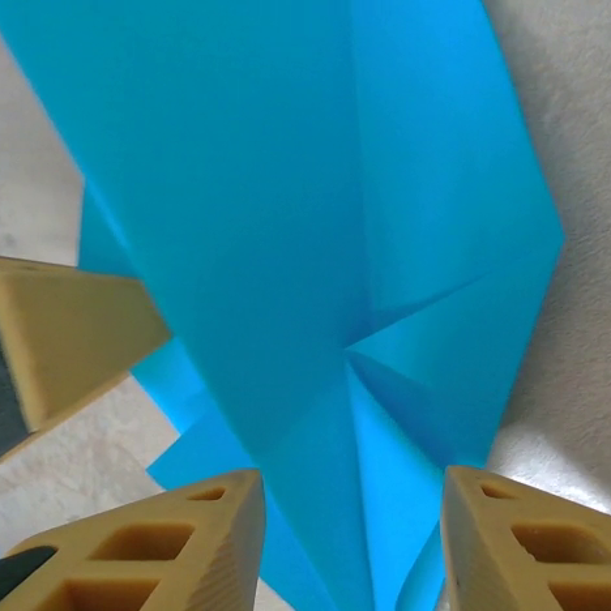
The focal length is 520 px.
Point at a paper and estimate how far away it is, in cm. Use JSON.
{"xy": [308, 165], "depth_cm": 10.0}
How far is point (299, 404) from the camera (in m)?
0.109
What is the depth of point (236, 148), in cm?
9.2
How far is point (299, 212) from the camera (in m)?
0.100
